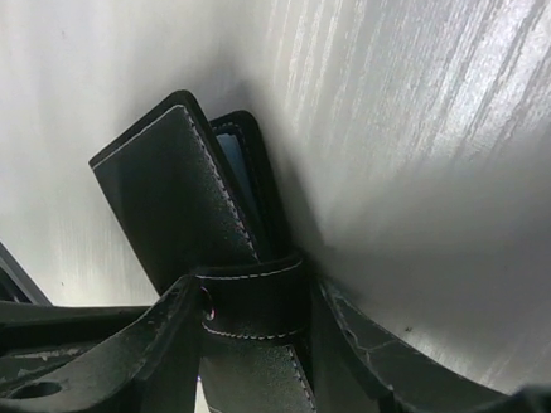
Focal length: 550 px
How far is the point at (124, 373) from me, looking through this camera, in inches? 3.1 inches.
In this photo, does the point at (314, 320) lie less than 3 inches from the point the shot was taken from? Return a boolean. False
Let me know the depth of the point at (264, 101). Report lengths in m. 0.143 meters.
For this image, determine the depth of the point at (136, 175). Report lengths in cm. 16.8 centimeters.
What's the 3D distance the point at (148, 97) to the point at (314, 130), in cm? 7.1 centimeters.
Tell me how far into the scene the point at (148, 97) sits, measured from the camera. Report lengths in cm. 18.0 centimeters.
